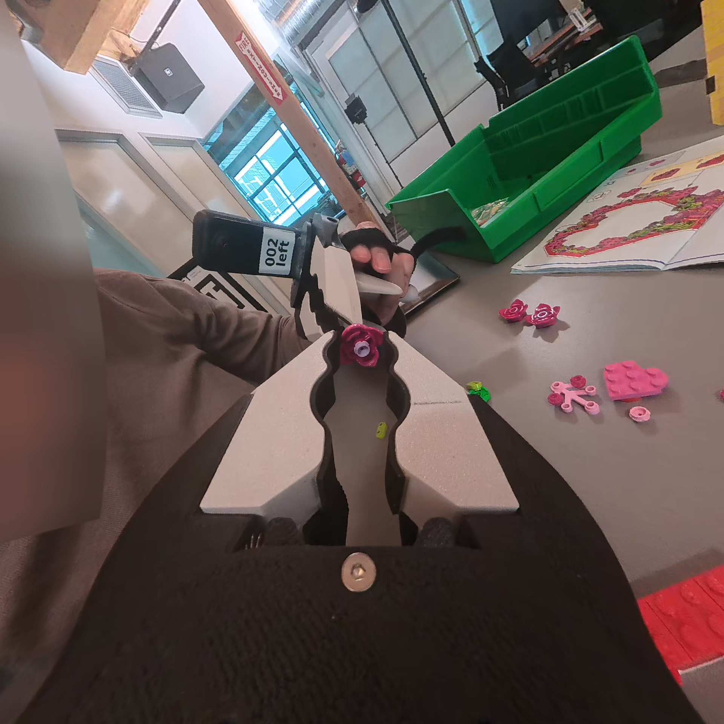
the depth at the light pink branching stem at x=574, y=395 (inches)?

About 6.9 inches.

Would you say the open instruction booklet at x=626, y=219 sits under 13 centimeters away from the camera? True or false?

False.

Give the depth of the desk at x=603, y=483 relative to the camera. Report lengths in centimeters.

About 14.0 centimeters.

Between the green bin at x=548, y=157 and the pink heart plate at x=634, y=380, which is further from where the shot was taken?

The green bin.

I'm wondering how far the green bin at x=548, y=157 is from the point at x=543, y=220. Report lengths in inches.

About 7.2 inches.

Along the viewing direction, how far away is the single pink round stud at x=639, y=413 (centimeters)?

About 15.0 centimeters.

